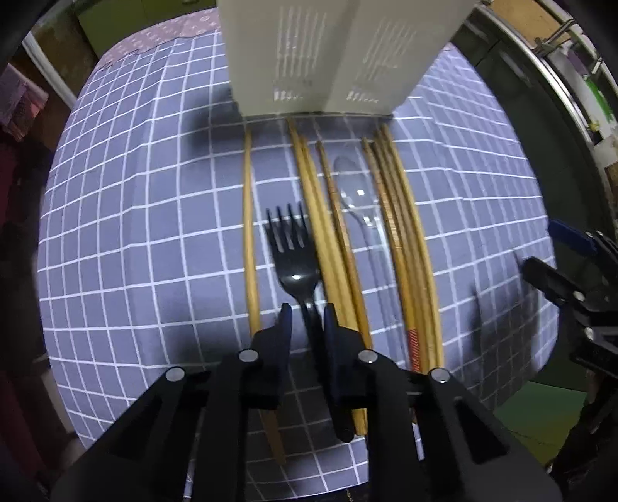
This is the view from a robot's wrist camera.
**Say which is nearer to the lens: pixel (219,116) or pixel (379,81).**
pixel (379,81)

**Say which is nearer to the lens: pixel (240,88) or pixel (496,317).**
pixel (240,88)

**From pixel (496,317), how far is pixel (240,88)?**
277 mm

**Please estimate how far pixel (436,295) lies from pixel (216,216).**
162 mm

